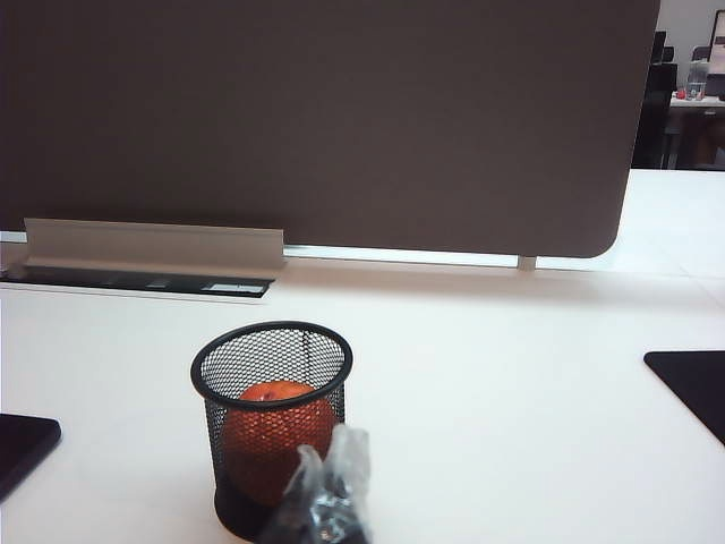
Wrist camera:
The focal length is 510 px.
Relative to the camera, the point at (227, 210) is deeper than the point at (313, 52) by 0.096 m.
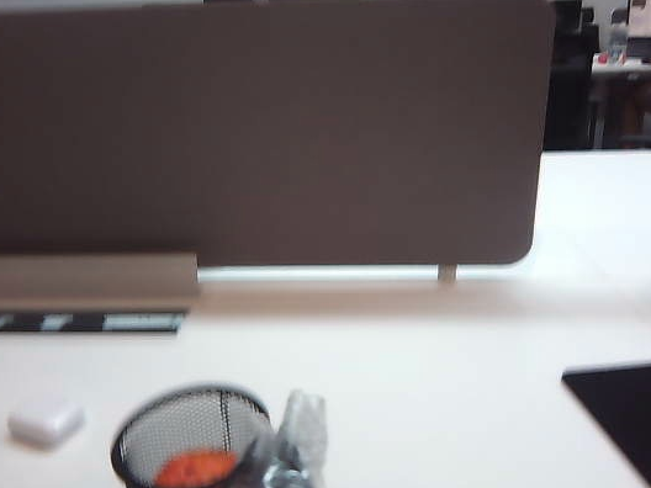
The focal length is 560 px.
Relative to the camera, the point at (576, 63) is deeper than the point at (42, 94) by 2.441 m.
